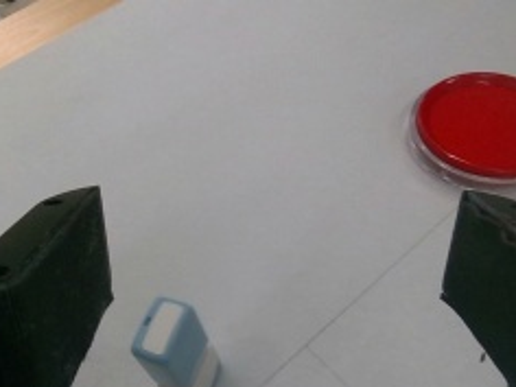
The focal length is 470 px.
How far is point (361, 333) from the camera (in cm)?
20.8
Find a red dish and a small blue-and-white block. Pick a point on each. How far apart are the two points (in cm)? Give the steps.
Red dish: at (493, 123), depth ~ 24.9 cm
Small blue-and-white block: at (176, 350), depth ~ 15.4 cm
Offset in the image plane ~ 18.5 cm
Depth offset = 24.9 - 15.4 = 9.5 cm
Total distance = sqrt(offset in the image plane**2 + depth offset**2) = sqrt(18.5**2 + 9.5**2) = 20.8 cm
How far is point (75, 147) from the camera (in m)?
0.286
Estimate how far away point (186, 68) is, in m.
0.316
